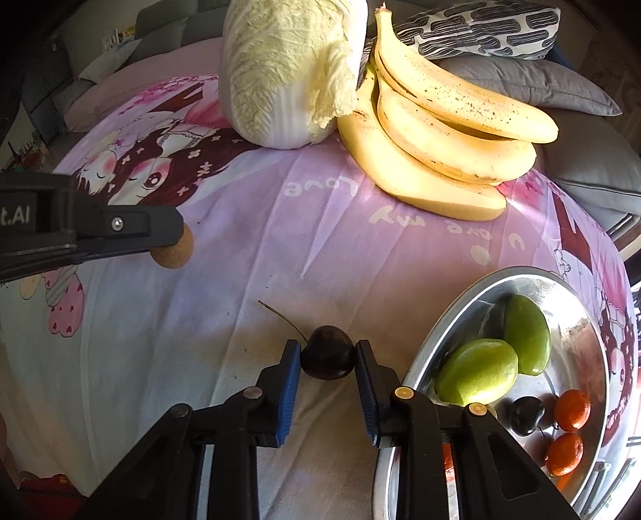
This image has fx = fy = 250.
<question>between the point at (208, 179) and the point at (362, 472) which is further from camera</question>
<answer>The point at (208, 179)</answer>
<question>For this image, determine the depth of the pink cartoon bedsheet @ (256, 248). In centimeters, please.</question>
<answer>Roughly 15.8 cm</answer>
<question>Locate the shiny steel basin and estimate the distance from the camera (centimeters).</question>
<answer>(436, 332), 11.0 cm</answer>
